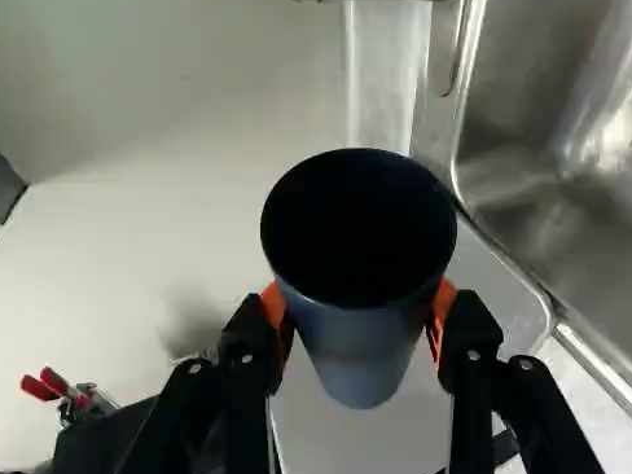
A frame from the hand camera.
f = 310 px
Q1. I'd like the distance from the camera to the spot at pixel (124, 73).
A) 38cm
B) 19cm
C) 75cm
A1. A

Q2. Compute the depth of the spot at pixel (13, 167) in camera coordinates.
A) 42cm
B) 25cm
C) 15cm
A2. A

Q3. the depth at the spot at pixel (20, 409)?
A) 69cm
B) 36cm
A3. A

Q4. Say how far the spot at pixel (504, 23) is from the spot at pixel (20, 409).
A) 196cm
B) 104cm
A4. B

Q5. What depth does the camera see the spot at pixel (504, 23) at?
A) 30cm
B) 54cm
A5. A

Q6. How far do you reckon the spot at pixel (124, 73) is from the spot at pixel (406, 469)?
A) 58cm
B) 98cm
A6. A

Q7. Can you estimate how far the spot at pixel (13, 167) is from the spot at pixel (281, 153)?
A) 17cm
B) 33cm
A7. B

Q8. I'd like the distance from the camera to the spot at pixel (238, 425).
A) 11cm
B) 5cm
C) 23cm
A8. A

